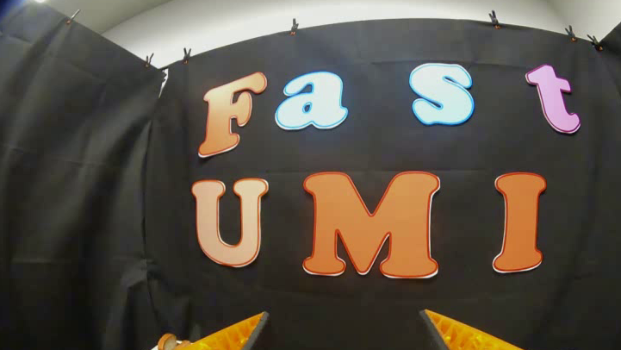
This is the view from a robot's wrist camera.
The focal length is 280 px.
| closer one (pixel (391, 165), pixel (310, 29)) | Pixel (391, 165) |
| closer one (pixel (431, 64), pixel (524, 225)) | Pixel (524, 225) |
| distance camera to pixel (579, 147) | 54.0 cm |
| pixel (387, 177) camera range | 71.7 cm |
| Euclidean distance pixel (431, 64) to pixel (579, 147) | 54.3 cm |
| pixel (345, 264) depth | 69.8 cm |
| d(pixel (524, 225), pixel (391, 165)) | 40.6 cm |
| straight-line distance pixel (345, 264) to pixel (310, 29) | 93.4 cm |
